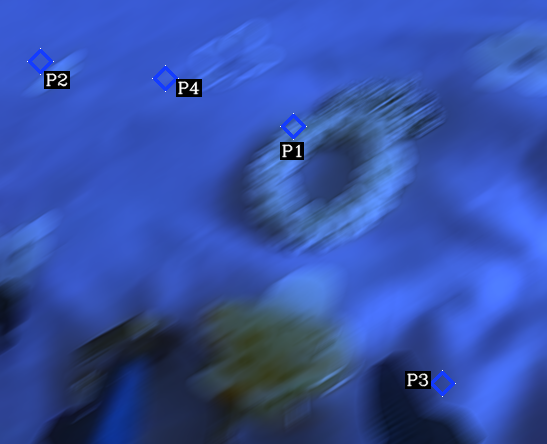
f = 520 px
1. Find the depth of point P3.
I'd say 13.2 cm.
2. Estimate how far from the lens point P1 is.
I'd estimate 20.1 cm.
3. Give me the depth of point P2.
34.2 cm from the camera.
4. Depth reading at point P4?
Maybe 26.8 cm.
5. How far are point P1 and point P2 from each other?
roughly 24.3 cm
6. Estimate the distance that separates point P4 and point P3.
21.1 cm or so.
